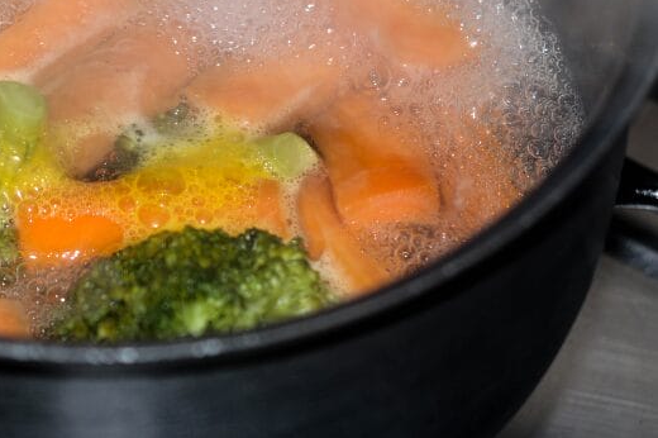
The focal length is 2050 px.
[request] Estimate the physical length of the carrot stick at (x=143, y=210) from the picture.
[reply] 0.053 m
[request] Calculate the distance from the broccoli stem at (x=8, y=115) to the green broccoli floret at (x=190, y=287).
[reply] 0.059 m
